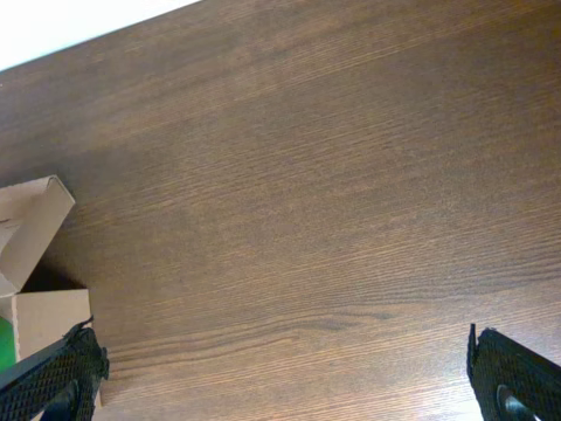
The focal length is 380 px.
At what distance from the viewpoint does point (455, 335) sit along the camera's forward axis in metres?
0.372

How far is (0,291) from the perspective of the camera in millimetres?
350

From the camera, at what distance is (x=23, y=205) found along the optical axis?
45.7cm

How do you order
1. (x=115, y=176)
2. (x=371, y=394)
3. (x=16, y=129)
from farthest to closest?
(x=16, y=129) > (x=115, y=176) > (x=371, y=394)

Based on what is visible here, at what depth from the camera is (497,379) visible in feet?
0.271

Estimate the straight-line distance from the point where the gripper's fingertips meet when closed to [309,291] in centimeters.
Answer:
31.3

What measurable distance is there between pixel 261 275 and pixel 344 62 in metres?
0.259

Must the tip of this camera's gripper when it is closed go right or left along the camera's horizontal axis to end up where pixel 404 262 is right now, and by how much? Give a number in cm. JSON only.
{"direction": "right", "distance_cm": 12.7}

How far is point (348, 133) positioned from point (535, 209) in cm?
20.6

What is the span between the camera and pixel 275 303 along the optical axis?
40.7 cm

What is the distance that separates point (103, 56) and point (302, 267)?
1.217 feet

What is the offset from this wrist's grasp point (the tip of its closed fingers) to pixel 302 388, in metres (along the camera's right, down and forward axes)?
(0.021, 0.149, 0.294)

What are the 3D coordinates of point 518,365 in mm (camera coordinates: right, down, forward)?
(48, 32, 76)

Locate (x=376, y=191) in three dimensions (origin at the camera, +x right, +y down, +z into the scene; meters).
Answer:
(0.104, -0.021, 0.406)

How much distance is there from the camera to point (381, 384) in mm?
377

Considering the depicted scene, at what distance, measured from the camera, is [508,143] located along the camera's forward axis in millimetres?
390

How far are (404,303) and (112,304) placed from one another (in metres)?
0.324

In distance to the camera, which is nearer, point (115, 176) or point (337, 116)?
point (337, 116)

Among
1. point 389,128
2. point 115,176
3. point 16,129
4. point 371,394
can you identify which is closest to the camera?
point 371,394

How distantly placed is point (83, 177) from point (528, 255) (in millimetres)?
507

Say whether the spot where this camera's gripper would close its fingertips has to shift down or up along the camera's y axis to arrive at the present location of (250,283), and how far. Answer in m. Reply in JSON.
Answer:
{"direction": "down", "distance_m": 0.045}

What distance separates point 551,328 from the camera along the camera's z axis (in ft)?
1.175

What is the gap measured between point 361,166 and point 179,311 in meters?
0.257

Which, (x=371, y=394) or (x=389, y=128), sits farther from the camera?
(x=389, y=128)

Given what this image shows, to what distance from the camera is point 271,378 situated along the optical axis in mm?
396

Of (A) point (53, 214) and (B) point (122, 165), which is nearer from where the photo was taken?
(A) point (53, 214)

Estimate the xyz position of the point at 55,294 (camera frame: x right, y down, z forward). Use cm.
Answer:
(-23.3, 8.6, 39.5)
